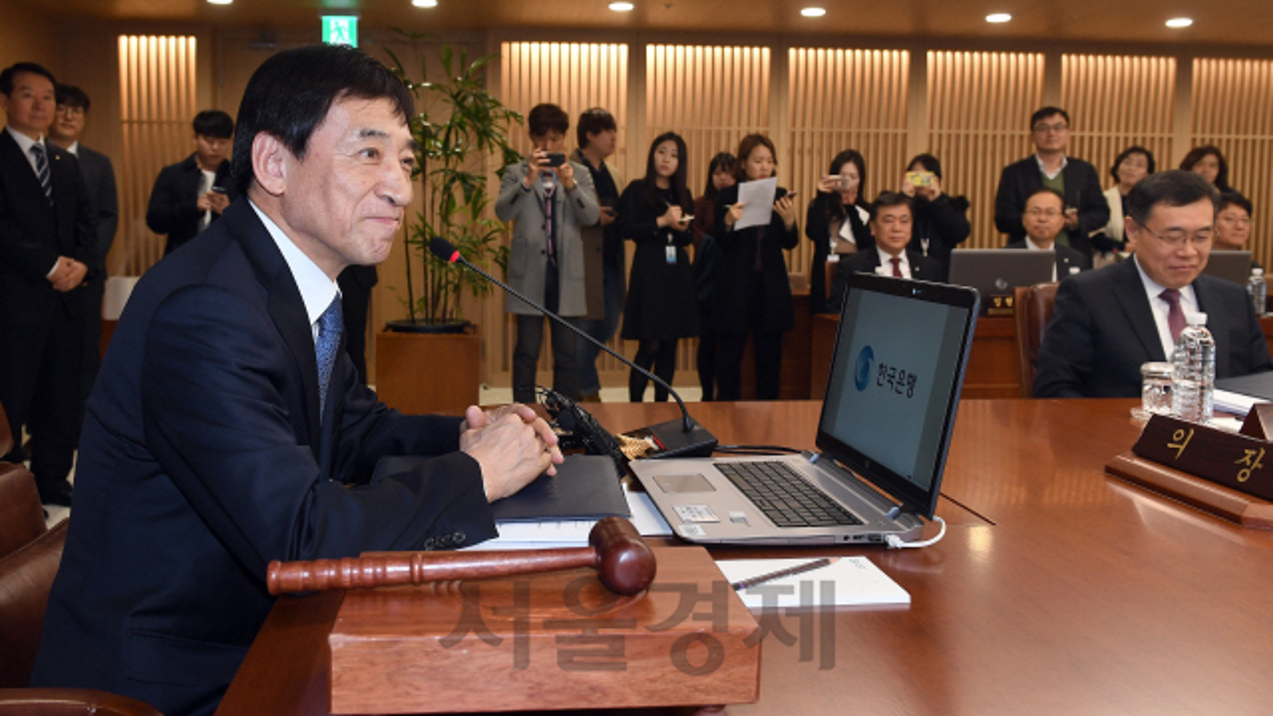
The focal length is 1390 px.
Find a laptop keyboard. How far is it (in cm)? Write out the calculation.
Location: (786, 496)
Edges: (717, 464), (860, 524)
Size in pixels = √((860 - 717)² + (524 - 464)²) = 155 px
Real size ≈ 18.7 cm
Distance = focal length · real size / size in pixels = 1390 · 18.7 / 155 = 167.7 cm
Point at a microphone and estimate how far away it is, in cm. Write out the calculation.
Location: (657, 434)
Edges: (434, 237), (709, 456)
Size in pixels = √((709 - 434)² + (456 - 237)²) = 352 px
Real size ≈ 49.0 cm
Distance = focal length · real size / size in pixels = 1390 · 49.0 / 352 = 193.5 cm
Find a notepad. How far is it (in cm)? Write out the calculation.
Location: (816, 583)
Edges: (725, 577), (909, 595)
Size in pixels = √((909 - 725)² + (595 - 577)²) = 185 px
Real size ≈ 18.9 cm
Distance = focal length · real size / size in pixels = 1390 · 18.9 / 185 = 142.0 cm
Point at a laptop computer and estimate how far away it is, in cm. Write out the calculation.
Location: (852, 434)
Edges: (697, 541), (975, 319)
Size in pixels = √((975 - 697)² + (541 - 319)²) = 356 px
Real size ≈ 42.4 cm
Distance = focal length · real size / size in pixels = 1390 · 42.4 / 356 = 165.6 cm
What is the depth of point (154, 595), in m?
1.470
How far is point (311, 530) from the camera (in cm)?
139.2
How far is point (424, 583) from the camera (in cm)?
122.8
